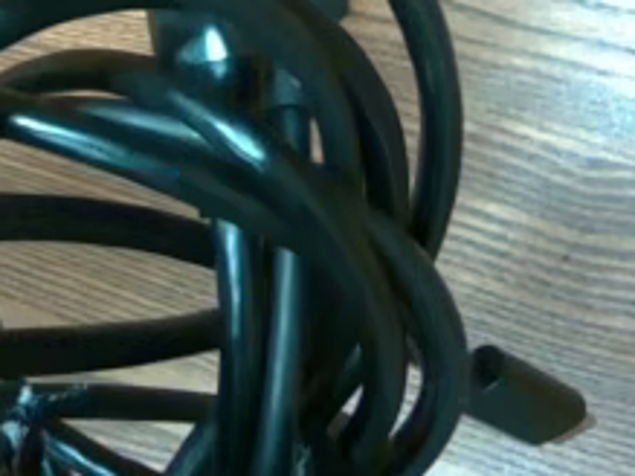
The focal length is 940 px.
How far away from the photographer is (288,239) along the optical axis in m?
0.090

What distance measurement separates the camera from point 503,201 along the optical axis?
0.881 feet

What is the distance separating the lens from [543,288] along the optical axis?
26.8 centimetres

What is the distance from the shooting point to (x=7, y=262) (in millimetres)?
317

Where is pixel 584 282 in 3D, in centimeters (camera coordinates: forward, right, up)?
(26.5, 6.9, -1.1)

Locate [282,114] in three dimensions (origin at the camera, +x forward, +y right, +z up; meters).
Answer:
(0.094, -0.004, 0.012)

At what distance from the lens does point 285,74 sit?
91 millimetres

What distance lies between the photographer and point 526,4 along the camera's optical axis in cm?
26.2

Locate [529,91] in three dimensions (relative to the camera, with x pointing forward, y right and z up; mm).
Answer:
(264, 56, 40)

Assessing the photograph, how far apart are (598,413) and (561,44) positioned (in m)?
0.098

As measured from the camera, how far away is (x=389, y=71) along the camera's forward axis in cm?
27.2

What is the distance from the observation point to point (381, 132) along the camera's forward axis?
10.2 centimetres

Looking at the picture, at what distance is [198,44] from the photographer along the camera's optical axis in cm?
9.0
